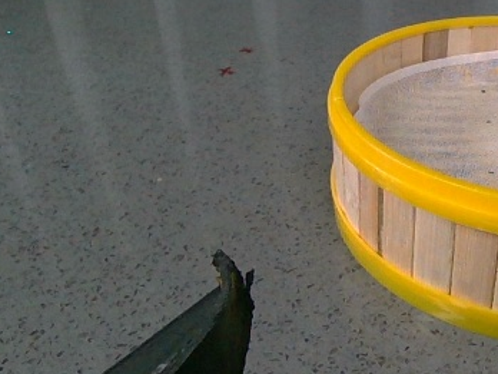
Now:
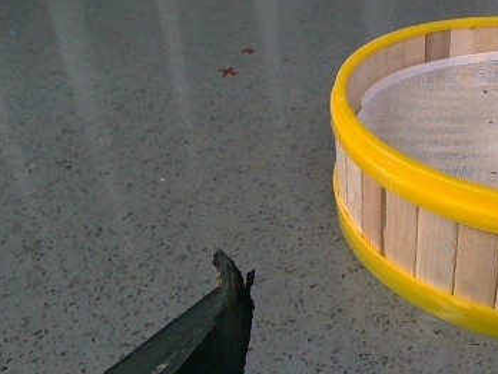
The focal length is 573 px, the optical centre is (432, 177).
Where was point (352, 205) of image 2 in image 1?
[350, 205]
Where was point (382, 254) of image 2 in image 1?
[380, 254]
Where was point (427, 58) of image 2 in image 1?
[424, 57]
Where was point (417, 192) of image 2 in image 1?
[414, 192]
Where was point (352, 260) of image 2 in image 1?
[349, 259]
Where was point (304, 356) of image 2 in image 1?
[300, 356]
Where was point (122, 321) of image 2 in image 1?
[118, 322]
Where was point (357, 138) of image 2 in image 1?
[354, 137]
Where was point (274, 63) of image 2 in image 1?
[271, 63]
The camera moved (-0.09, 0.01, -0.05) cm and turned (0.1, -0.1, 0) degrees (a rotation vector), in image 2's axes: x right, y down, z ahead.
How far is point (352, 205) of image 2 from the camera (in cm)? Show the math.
Same point in image 1: (350, 205)
Lens distortion: small
With the camera's turn undone = (350, 205) rotated by (-0.1, 0.1, 0) degrees = (351, 206)
Parallax in x = 351 − 352 = -1 px, too small to triangulate
Depth ≈ 25.8 cm
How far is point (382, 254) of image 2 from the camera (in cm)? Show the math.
Same point in image 1: (380, 254)
Lens distortion: small
With the camera's turn undone = (380, 254) rotated by (-0.1, 0.1, 0) degrees = (381, 255)
Parallax in x = 381 − 382 = -1 px, too small to triangulate
Depth ≈ 24.7 cm
